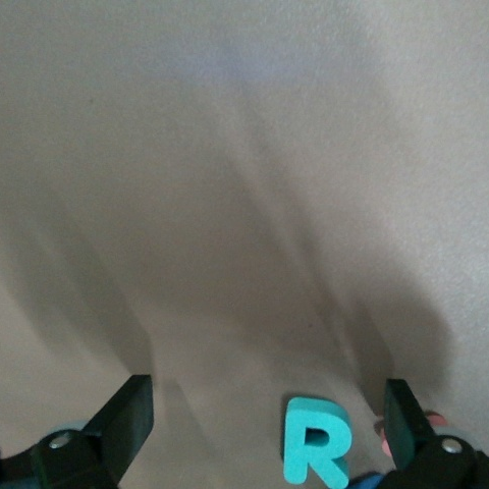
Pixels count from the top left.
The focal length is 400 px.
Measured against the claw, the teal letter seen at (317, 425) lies right.
